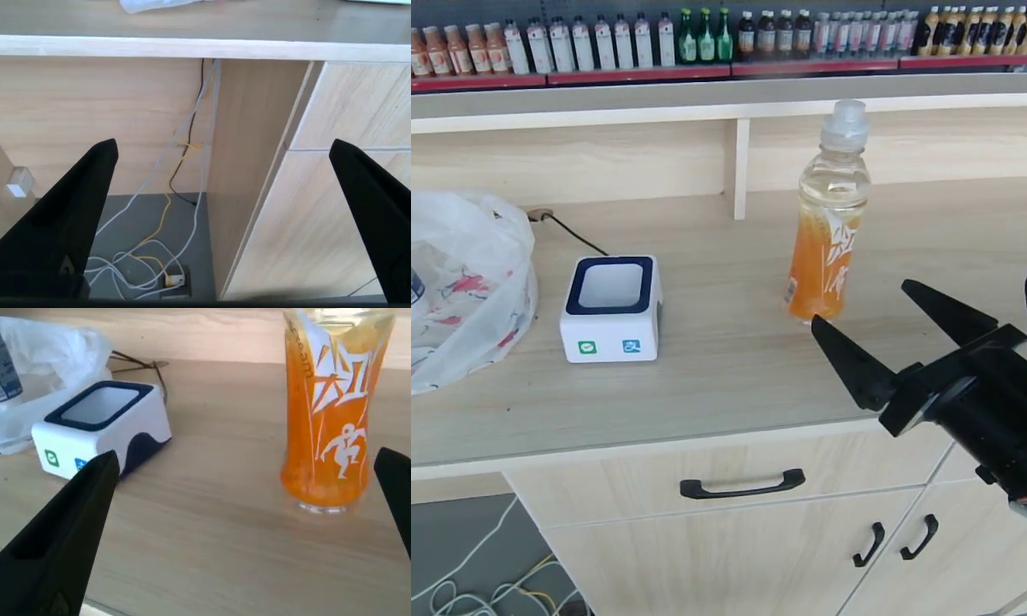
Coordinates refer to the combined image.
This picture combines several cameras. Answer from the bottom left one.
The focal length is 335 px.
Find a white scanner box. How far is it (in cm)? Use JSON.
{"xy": [101, 429], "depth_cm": 30.0}
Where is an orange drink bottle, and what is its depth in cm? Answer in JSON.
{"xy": [338, 402], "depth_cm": 20.3}
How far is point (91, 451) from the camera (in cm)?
29.4
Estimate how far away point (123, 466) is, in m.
0.330
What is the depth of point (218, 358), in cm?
63.8
